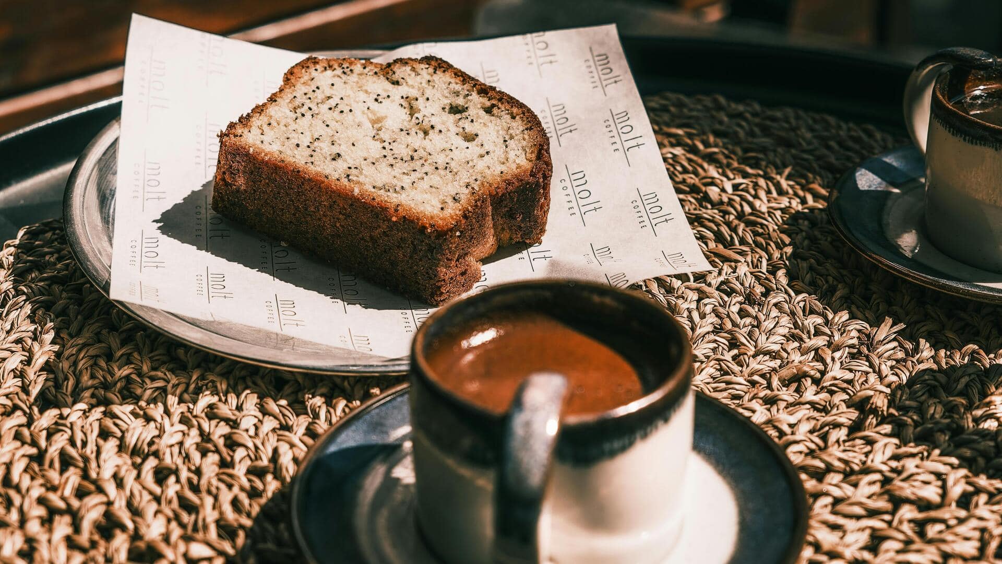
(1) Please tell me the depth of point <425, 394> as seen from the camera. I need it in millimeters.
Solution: about 308 mm
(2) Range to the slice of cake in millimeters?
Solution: about 447 mm
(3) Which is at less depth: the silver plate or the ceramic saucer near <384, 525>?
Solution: the ceramic saucer
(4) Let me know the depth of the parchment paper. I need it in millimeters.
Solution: about 429 mm
